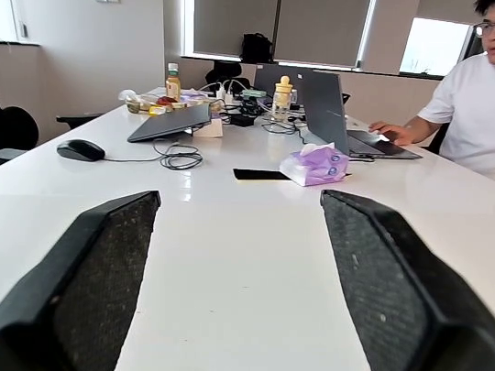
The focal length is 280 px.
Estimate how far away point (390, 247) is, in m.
0.061
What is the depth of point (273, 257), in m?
0.362
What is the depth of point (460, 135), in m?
1.034
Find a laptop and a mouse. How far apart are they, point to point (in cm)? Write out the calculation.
Laptop: pixel (175, 122), depth ≈ 82.6 cm
Mouse: pixel (75, 149), depth ≈ 60.7 cm
Offset in the image plane ≈ 20.1 cm
Depth offset = 82.6 − 60.7 = 21.9 cm
Straight-line distance = √(offset in the image plane² + depth offset²) = √(20.1² + 21.9²) = 29.7 cm
